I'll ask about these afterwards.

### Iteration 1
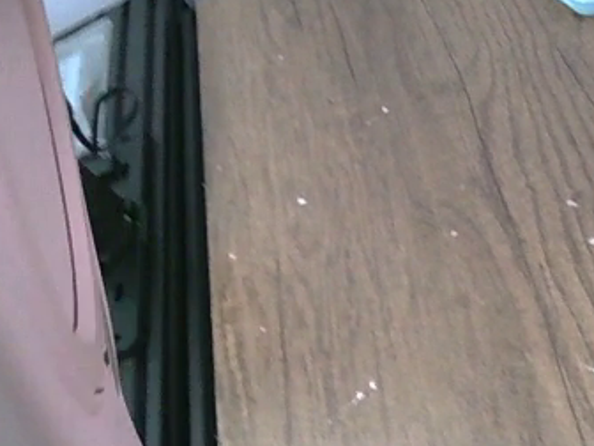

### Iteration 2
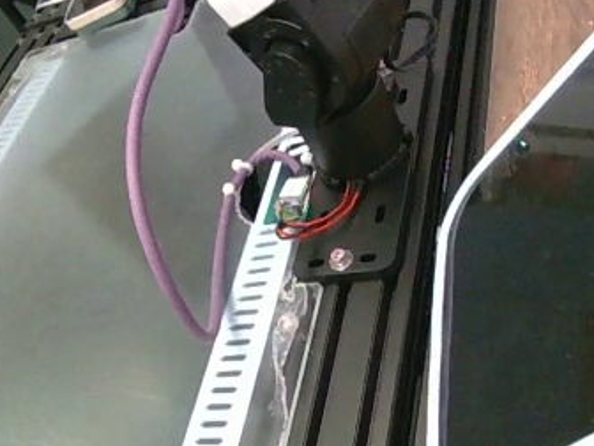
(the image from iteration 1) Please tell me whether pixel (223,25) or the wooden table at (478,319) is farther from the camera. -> pixel (223,25)
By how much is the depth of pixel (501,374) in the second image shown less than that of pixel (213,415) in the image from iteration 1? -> 278mm
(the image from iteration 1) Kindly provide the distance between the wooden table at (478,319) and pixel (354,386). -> 71mm
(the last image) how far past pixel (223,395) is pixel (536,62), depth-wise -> 73mm
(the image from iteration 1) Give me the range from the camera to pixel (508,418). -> 295mm
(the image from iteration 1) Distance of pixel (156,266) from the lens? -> 459mm
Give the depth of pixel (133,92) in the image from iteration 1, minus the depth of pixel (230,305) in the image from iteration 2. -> 139mm
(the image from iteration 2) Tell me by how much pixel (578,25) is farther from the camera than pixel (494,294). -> 374mm
